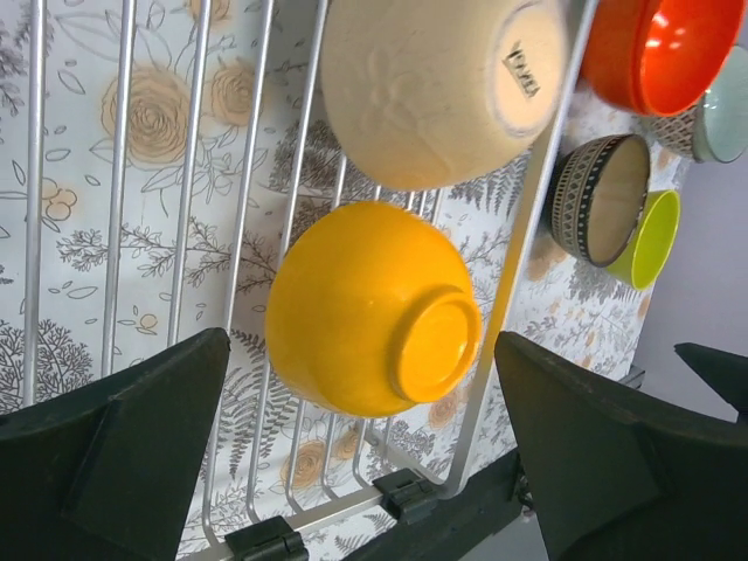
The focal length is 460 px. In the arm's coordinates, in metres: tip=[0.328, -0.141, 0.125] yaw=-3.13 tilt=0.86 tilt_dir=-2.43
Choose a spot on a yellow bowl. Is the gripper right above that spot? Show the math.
Yellow bowl: pixel (372, 320)
Going straight down, the gripper lands at: (211, 258)
Offset right in the image ≈ 0.026 m
Offset up in the image ≈ -0.009 m
Image right, in the arm's axes = (cos(yaw), sin(yaw)) = (cos(-3.13), sin(-3.13)) = (-1.000, -0.012)
Image up, in the arm's axes = (-sin(yaw), cos(yaw)) = (0.012, -1.000)
Move = offset right · image right + offset up · image up = 0.026 · (-1.000, -0.012) + (-0.009) · (0.012, -1.000) = (-0.026, 0.009) m
Target = tip + move = (0.328, -0.141) + (-0.026, 0.009) = (0.302, -0.132) m
Distance to move = √((-0.026)² + 0.009²) = 0.028 m
Lined up (within 0.02 m)? 0.028 ≥ 0.02, so no
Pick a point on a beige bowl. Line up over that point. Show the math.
Beige bowl: pixel (440, 88)
Going straight down, the gripper lands at: (211, 258)
Offset right in the image ≈ 0.053 m
Offset up in the image ≈ 0.077 m
Image right, in the arm's axes = (cos(yaw), sin(yaw)) = (cos(-3.13), sin(-3.13)) = (-1.000, -0.012)
Image up, in the arm's axes = (-sin(yaw), cos(yaw)) = (0.012, -1.000)
Move = offset right · image right + offset up · image up = 0.053 · (-1.000, -0.012) + 0.077 · (0.012, -1.000) = (-0.052, -0.078) m
Target = tip + move = (0.328, -0.141) + (-0.052, -0.078) = (0.276, -0.219) m
Distance to move = √((-0.052)² + (-0.078)²) = 0.094 m
Lined up before moving (within 0.02 m)? 0.094 ≥ 0.02, so no
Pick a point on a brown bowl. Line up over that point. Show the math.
Brown bowl: pixel (616, 187)
Going straight down, the gripper lands at: (211, 258)
Offset right in the image ≈ 0.361 m
Offset up in the image ≈ 0.006 m
Image right, in the arm's axes = (cos(yaw), sin(yaw)) = (cos(-3.13), sin(-3.13)) = (-1.000, -0.012)
Image up, in the arm's axes = (-sin(yaw), cos(yaw)) = (0.012, -1.000)
Move = offset right · image right + offset up · image up = 0.361 · (-1.000, -0.012) + 0.006 · (0.012, -1.000) = (-0.361, -0.010) m
Target = tip + move = (0.328, -0.141) + (-0.361, -0.010) = (-0.033, -0.151) m
Distance to move = √((-0.361)² + (-0.010)²) = 0.361 m
Lined up before moving (within 0.02 m)? 0.361 ≥ 0.02, so no
